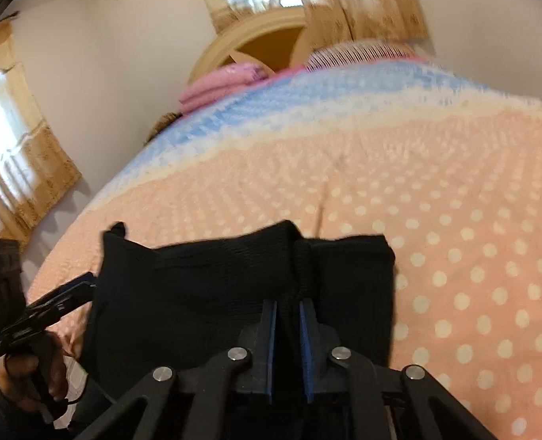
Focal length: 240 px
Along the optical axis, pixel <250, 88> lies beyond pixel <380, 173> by one thousand seventy-six millimetres.
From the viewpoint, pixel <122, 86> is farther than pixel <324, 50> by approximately six hundred one millimetres.
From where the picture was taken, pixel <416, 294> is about one hundred eighteen millimetres away.
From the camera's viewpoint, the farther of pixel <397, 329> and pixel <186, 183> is pixel <186, 183>.
